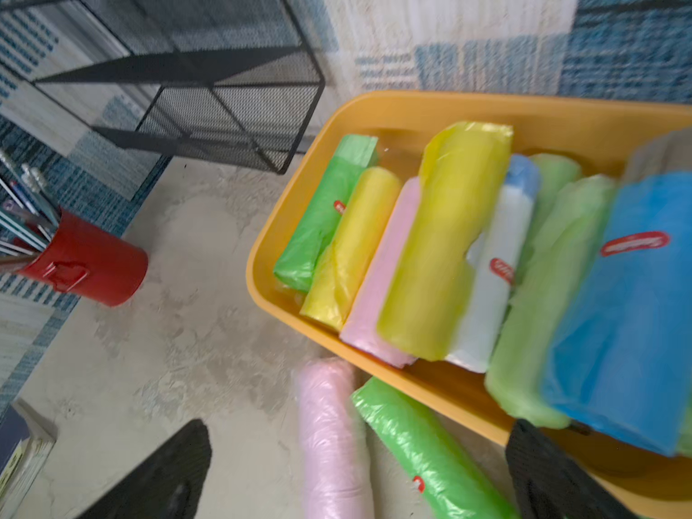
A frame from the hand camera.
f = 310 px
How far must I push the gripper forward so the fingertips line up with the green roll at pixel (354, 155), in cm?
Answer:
23.8 centimeters ahead.
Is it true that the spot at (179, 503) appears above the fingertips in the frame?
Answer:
No.
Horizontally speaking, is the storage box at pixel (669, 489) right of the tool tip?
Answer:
Yes
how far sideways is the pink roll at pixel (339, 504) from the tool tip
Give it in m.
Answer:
Just about 0.013 meters to the left.
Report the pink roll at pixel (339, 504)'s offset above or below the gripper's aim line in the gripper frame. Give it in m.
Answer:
For the arm to point straight at the pink roll at pixel (339, 504), its up/down shift in the gripper's frame is 0.150 meters down.
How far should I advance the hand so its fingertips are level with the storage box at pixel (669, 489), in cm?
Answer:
The storage box at pixel (669, 489) is 3.0 centimeters ahead.
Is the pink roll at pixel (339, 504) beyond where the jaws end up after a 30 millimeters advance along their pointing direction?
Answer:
Yes
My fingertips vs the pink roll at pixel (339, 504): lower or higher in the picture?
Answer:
In the picture, the fingertips appear higher than the pink roll at pixel (339, 504).
